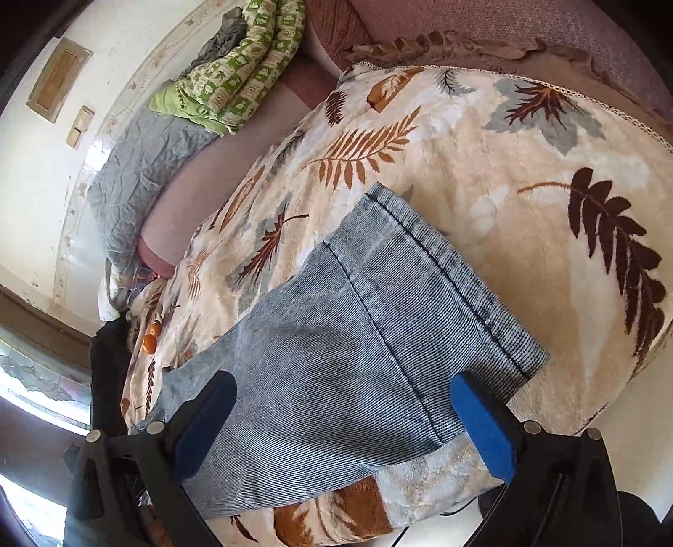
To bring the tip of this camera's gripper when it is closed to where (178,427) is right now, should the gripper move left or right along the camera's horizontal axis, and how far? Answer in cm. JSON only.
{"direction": "left", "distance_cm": 5.3}

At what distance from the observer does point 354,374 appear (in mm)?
145

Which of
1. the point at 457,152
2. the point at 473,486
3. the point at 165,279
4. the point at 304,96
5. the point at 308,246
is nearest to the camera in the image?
the point at 473,486

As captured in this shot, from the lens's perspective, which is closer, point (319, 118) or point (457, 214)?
point (457, 214)

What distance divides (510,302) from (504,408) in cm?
6.5

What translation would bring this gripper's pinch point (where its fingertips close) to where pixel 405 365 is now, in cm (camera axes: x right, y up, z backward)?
(3.2, 0.1, 0.2)

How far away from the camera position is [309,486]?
12.3 cm

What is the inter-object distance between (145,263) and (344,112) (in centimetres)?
77.1

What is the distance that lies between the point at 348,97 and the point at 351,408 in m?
0.522

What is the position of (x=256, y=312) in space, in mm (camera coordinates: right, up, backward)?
(-80, -15, -235)

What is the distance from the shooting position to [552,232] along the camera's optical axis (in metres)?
0.108

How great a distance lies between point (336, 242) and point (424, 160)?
0.110 metres

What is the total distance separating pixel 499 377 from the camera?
0.092m

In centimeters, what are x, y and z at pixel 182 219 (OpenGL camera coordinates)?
(-45.6, 22.4, -62.2)

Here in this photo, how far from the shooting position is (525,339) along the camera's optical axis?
0.087 metres

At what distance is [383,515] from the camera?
117 millimetres

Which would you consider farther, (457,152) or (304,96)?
(304,96)

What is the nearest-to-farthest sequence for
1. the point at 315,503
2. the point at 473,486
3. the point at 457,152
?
the point at 473,486 → the point at 315,503 → the point at 457,152

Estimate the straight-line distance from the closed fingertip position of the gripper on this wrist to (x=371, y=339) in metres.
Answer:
0.029

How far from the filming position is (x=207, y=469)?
0.625ft

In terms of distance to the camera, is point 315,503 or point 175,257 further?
point 175,257

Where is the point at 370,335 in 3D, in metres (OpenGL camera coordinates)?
(0.017, -0.023, -0.151)

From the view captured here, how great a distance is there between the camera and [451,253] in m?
0.127

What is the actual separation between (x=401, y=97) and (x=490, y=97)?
149mm

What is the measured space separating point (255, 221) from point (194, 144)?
39.1 centimetres

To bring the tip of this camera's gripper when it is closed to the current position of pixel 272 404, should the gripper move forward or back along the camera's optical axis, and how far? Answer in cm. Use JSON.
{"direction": "forward", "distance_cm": 4.0}

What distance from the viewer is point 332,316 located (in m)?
0.180
